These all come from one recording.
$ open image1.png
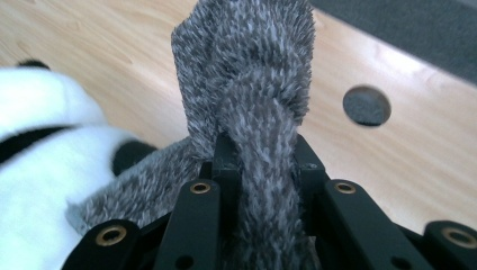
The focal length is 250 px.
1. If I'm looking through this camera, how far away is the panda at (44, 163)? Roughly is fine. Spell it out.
fourteen centimetres
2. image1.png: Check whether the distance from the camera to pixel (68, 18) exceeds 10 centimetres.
yes
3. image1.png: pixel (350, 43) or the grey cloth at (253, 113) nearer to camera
the grey cloth at (253, 113)
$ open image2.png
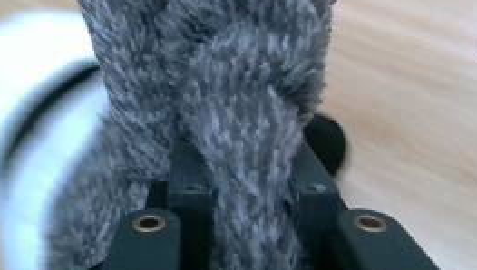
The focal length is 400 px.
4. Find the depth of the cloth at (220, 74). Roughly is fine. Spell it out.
eight centimetres
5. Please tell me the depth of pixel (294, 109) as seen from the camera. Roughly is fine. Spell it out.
nine centimetres
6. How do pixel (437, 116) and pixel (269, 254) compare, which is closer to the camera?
pixel (269, 254)
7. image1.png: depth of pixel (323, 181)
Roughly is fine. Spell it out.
eight centimetres
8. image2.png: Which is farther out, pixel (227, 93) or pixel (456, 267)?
pixel (456, 267)
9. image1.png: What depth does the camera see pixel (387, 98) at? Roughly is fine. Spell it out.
twenty-six centimetres
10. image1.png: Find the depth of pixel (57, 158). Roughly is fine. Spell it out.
fourteen centimetres
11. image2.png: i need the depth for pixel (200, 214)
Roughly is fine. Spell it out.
eight centimetres
